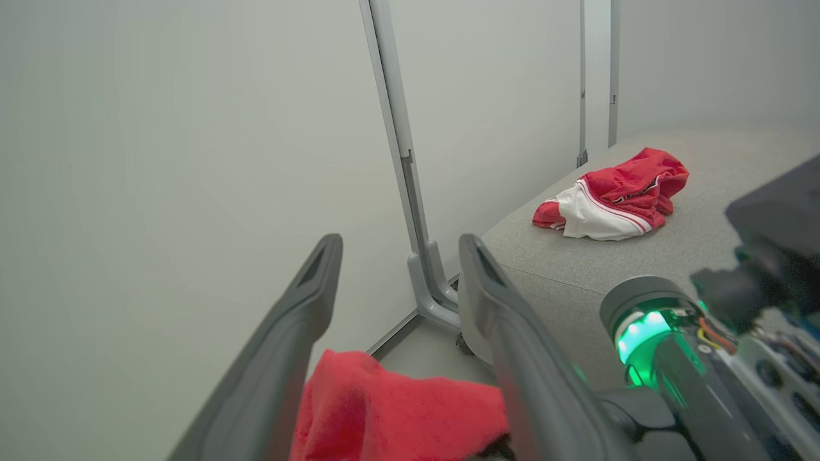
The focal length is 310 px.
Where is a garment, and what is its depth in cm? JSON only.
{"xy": [613, 207], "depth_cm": 47.2}
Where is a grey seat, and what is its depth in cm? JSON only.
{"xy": [565, 271], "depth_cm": 45.9}
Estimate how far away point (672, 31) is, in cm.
103.5
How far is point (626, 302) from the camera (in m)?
0.14
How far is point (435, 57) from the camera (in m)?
0.77
